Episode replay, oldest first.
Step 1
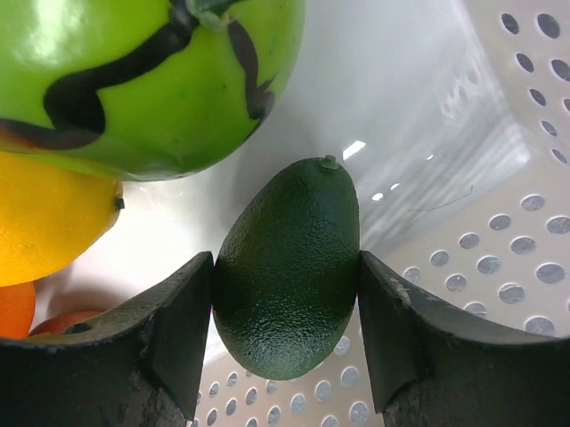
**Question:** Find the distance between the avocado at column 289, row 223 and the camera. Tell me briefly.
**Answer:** Approximately 12.2 cm.

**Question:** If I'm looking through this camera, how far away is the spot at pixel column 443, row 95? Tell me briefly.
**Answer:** 13.9 cm from the camera.

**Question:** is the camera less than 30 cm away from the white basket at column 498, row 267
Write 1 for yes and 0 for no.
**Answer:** 1

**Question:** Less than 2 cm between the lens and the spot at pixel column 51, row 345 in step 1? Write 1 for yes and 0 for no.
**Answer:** 0

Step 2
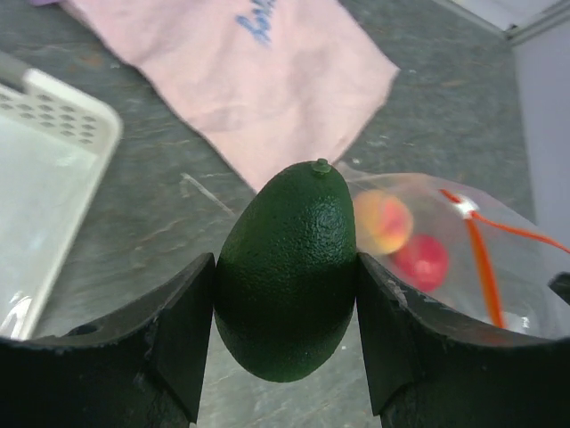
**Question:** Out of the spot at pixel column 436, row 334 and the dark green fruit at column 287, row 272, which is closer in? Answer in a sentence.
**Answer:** The spot at pixel column 436, row 334 is closer to the camera.

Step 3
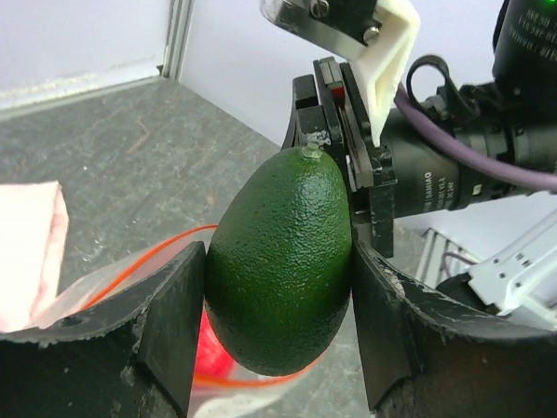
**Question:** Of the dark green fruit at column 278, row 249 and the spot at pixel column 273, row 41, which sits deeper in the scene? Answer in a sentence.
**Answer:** The spot at pixel column 273, row 41 is further away.

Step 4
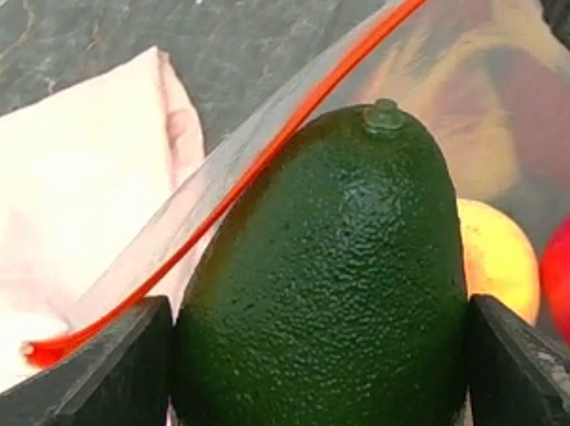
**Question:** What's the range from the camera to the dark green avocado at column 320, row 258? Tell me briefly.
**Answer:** Close to 12.3 cm.

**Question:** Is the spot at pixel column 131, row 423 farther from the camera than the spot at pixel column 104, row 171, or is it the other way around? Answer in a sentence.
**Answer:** I think the spot at pixel column 104, row 171.

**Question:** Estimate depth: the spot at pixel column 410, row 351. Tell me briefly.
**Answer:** About 12.4 cm from the camera.

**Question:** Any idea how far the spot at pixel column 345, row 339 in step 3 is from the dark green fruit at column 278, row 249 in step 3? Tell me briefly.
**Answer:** Just about 43.8 cm.

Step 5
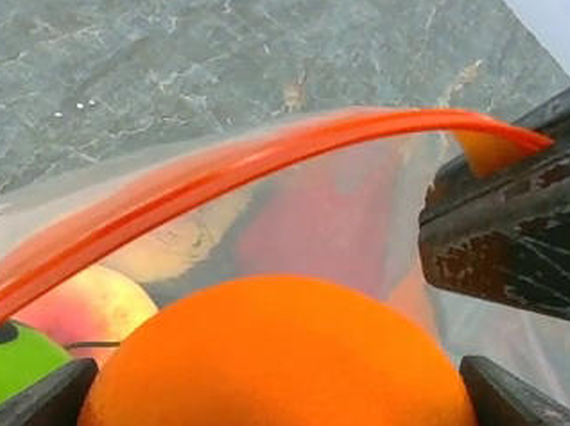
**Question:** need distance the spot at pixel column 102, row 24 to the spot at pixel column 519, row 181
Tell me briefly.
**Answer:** Roughly 37.6 cm in a straight line.

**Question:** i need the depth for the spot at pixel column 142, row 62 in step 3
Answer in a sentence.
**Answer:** It's roughly 84.6 cm from the lens.

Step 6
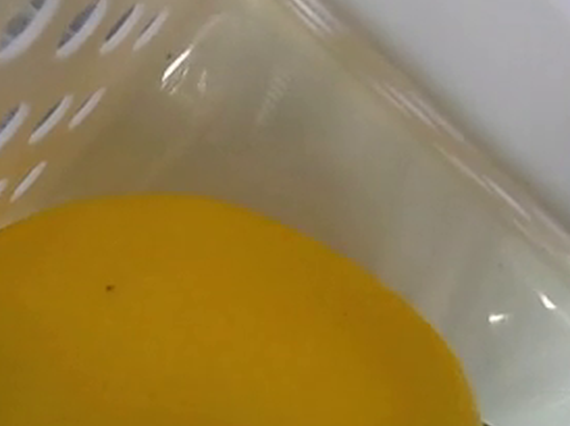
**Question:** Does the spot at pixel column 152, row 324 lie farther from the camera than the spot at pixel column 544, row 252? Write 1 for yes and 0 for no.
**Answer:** 0

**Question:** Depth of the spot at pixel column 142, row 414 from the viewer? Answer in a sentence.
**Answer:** The spot at pixel column 142, row 414 sits about 9.6 cm away.

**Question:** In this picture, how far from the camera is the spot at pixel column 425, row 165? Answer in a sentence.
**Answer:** It's roughly 14.2 cm from the lens.

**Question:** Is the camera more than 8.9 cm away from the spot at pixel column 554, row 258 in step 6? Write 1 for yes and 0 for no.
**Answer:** 1

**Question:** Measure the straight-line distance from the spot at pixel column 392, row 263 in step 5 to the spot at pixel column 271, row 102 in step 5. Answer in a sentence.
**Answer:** I get 12.3 cm.

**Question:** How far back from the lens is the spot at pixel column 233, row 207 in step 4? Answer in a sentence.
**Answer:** Its depth is about 14.0 cm.

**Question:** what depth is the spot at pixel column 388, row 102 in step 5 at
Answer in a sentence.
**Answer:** I'd say 48.4 cm.

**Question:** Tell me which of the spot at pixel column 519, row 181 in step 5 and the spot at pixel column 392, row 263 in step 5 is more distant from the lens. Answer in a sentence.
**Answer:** It's the spot at pixel column 392, row 263 in step 5.

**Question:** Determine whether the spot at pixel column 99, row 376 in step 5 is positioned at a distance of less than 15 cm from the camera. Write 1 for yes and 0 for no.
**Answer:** 1

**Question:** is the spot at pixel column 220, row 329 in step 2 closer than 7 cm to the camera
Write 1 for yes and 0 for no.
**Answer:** 0

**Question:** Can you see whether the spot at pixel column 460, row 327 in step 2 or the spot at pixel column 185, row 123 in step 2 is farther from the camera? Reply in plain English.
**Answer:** The spot at pixel column 185, row 123 in step 2, by depth.

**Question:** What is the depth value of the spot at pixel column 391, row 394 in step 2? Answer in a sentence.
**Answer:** I'd say 8.8 cm.

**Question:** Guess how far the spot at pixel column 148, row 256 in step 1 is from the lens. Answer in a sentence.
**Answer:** Its depth is about 17.2 cm.

